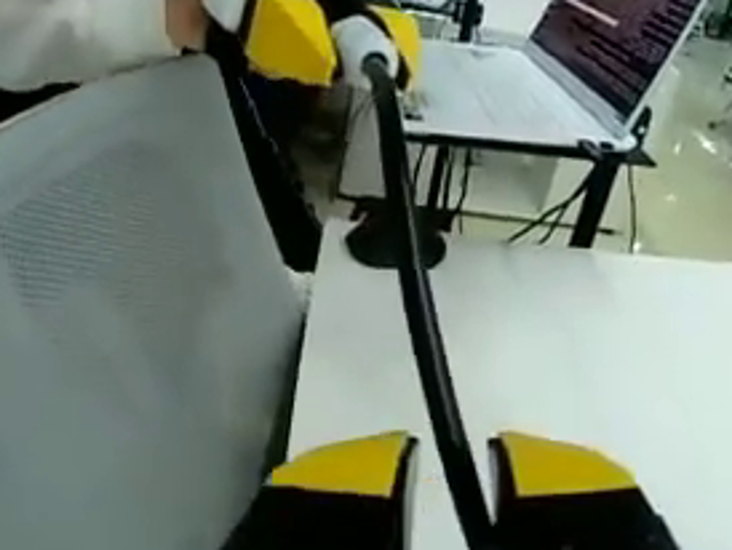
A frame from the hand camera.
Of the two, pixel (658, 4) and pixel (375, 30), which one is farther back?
pixel (658, 4)

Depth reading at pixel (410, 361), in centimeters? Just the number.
46.9

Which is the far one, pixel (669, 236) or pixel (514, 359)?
pixel (669, 236)

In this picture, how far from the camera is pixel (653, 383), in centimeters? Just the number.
46.5

